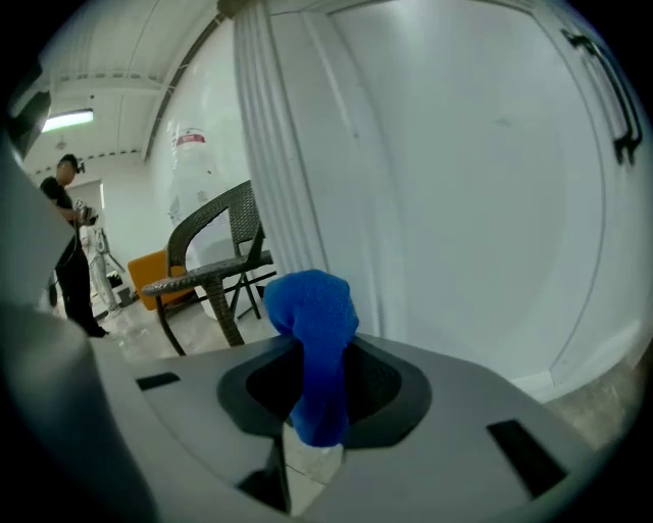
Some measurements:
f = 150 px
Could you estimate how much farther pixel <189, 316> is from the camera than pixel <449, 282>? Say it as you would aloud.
eight hundred fifty-six millimetres

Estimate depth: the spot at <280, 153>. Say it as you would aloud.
ninety-three millimetres

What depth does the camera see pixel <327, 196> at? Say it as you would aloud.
ninety-three millimetres

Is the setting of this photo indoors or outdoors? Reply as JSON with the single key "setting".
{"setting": "indoors"}

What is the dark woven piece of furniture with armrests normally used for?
Sitting on

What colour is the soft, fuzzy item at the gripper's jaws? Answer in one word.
Blue

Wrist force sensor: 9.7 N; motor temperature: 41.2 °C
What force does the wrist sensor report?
The wrist force sensor reports 9.7 N.

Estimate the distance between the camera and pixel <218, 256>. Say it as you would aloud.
seven hundred twenty-eight millimetres

